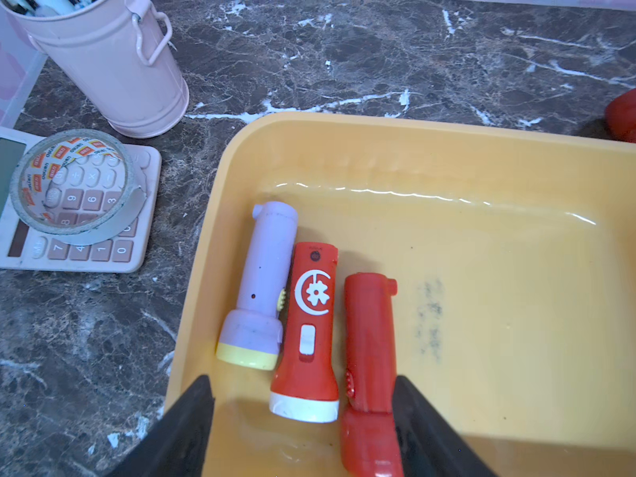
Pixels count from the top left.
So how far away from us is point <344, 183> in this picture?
I'd estimate 25.8cm.
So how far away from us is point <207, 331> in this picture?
I'd estimate 17.8cm.
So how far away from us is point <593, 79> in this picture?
I'd estimate 32.3cm.
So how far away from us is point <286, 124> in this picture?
I'd estimate 20.3cm.
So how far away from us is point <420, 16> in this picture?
I'd estimate 34.3cm.
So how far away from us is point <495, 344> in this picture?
I'd estimate 23.0cm.
